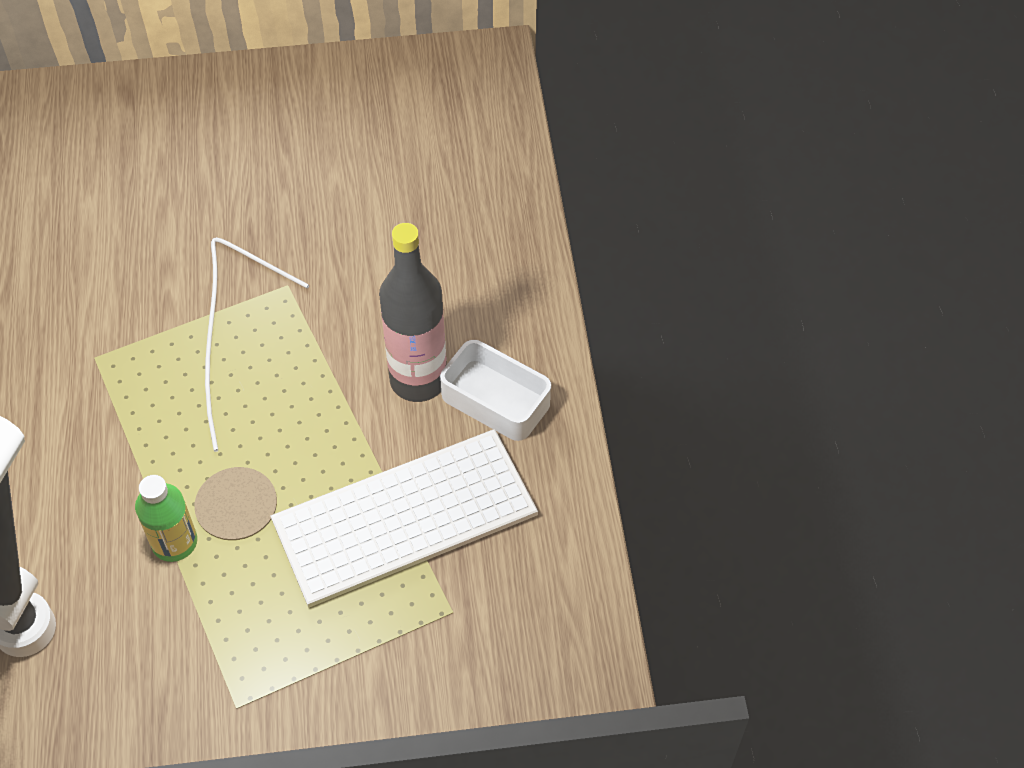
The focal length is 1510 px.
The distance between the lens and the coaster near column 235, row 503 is 1.87 metres.
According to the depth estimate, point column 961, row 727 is 2.68 metres from the camera.
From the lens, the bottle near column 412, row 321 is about 1.81 metres away.
